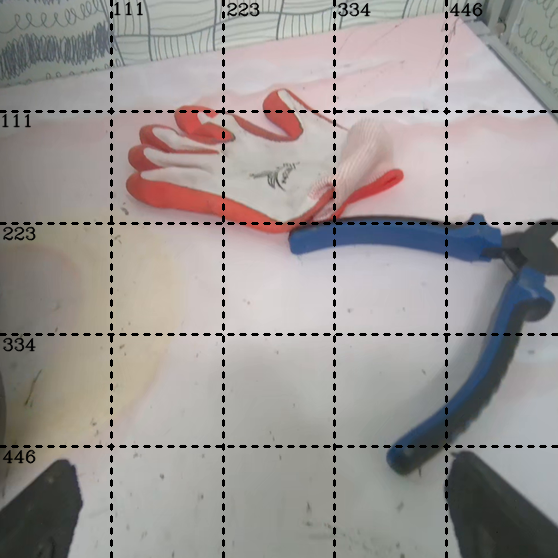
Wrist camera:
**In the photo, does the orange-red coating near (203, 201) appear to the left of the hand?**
yes

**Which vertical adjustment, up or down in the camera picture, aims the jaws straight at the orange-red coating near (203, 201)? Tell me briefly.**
It's up.

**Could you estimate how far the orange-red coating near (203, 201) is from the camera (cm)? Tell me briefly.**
24.3 centimeters, roughly.

